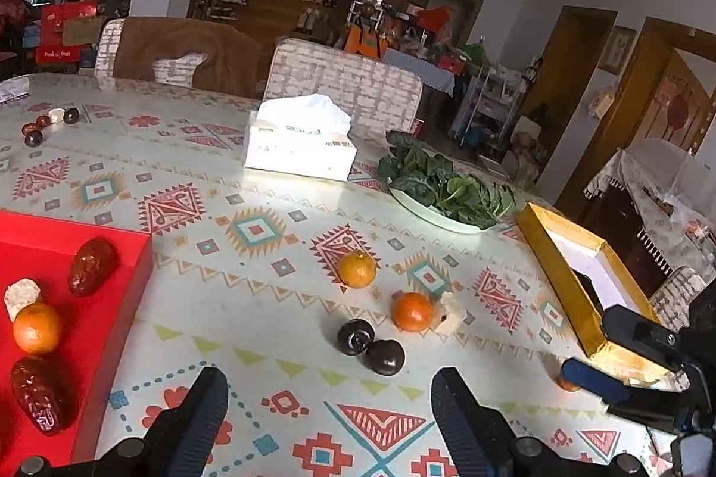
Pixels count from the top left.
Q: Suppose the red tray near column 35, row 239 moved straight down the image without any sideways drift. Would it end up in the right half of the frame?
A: No
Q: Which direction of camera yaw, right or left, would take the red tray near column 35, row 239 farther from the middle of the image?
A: Right
